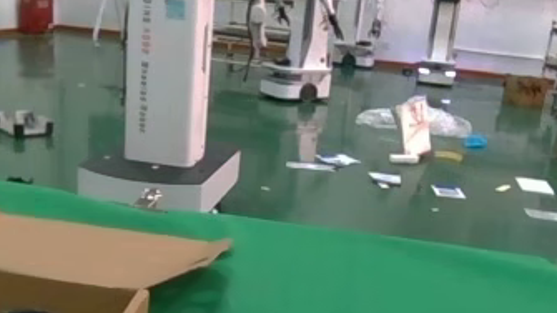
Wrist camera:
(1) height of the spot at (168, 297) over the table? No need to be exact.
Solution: Its height is 0 cm.
